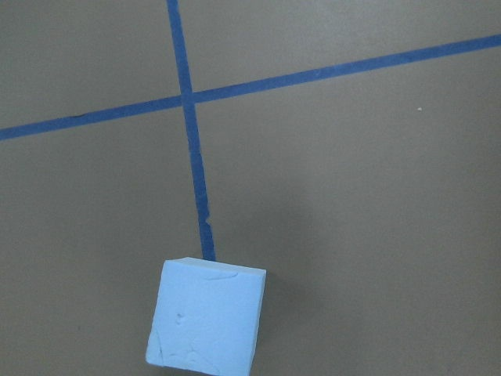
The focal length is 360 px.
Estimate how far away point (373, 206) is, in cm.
27.3
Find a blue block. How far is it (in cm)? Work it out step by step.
Location: (206, 319)
Edge pixels: (155, 308), (257, 325)
Size in pixels = √((257 − 155)² + (325 − 308)²) = 103 px
Actual size ≈ 6.0 cm
Depth = focal length × actual size ÷ size in pixels = 360 × 6.0 ÷ 103 = 21.0 cm
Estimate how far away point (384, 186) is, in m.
0.27
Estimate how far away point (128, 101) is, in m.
0.30
